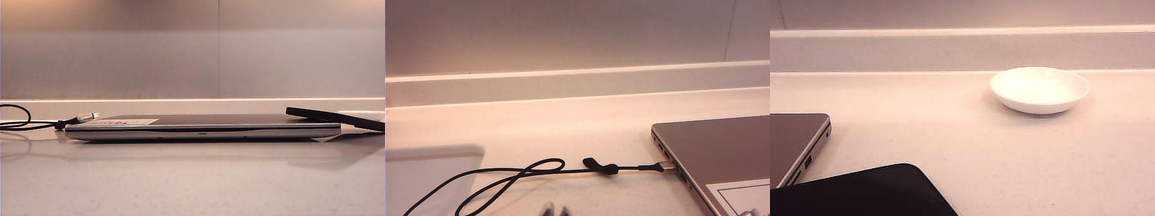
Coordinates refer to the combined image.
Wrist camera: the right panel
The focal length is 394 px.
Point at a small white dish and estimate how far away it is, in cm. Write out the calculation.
Location: (1039, 89)
Endpoints: (992, 91), (1089, 91)
Apparent span = 1089 - 992 = 97 px
Physical span ≈ 9.8 cm
Distance = focal length * physical span / apparent span = 394 * 9.8 / 97 = 39.8 cm
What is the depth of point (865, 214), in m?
0.247
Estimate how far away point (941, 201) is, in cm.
26.6
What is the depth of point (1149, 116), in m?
0.391
